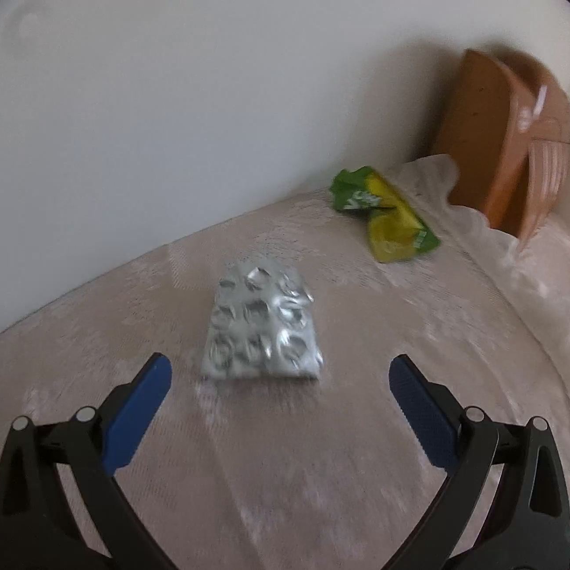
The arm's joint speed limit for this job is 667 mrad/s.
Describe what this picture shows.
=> A gripper with blue-padded fingers is over a pale pinkish cloth holding a silver blister pack and a crumpled green and yellow wrapper, with a brown object near the wall behind.
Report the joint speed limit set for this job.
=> 667 mrad/s
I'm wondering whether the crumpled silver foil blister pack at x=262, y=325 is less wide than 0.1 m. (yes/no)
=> yes
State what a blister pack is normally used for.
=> Holding individual pills or tablets
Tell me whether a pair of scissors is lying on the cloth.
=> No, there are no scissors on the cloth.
